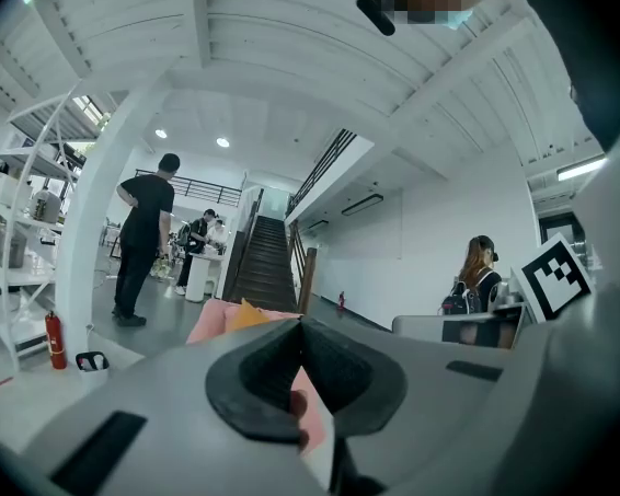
Question: How far from the camera would you say the armchair at x=208, y=318 is?
A: 151 cm
B: 80 cm
Answer: B

Question: How far from the camera would you say the staircase at x=263, y=265 is?
A: 399 cm
B: 572 cm
Answer: A

Question: How far from the camera would you say the spot at x=250, y=199 is?
A: 170 cm
B: 366 cm
Answer: B

Question: How far from the camera would you say the spot at x=416, y=238 is?
A: 249 cm
B: 2499 cm
C: 1159 cm
D: 538 cm
Answer: A

Question: How far from the camera would you say the spot at x=412, y=300 is?
A: 148 cm
B: 235 cm
C: 373 cm
Answer: B

Question: How far from the camera would you say the spot at x=283, y=119 is?
A: 282 cm
B: 455 cm
C: 175 cm
D: 735 cm
Answer: B

Question: Please give distance of the armchair at x=208, y=318 from the staircase at x=263, y=265.
A: 929 cm
B: 325 cm
C: 549 cm
Answer: B

